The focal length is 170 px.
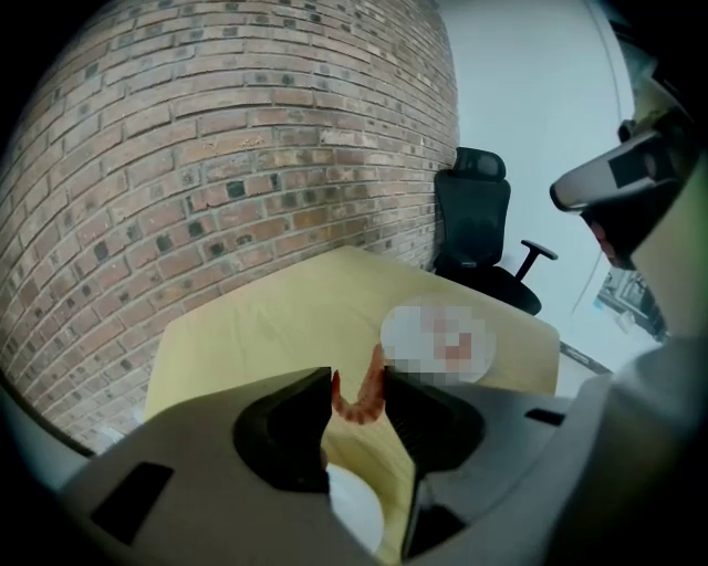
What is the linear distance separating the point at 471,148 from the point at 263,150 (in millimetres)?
1065

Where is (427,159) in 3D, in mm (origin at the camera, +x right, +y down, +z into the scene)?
(368, -649, 703)

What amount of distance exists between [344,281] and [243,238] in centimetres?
28.9

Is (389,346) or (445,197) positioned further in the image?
(445,197)

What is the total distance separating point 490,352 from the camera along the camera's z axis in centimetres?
17.0

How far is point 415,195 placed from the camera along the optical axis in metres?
0.742

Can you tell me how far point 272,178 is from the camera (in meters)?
0.363

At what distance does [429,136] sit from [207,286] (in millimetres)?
1126

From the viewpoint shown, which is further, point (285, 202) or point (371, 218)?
point (371, 218)

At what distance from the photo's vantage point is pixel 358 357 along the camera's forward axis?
0.209m

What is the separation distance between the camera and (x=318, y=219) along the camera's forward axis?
19.42 inches

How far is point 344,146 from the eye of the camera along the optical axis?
0.439 m

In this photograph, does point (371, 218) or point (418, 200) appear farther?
point (418, 200)

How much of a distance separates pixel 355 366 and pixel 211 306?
395 millimetres

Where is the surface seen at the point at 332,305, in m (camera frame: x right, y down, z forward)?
(-0.044, 0.038, 0.306)

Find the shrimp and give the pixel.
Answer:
(360,399)

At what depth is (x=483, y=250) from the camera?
0.899m

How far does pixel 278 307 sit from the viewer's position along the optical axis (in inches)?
12.46
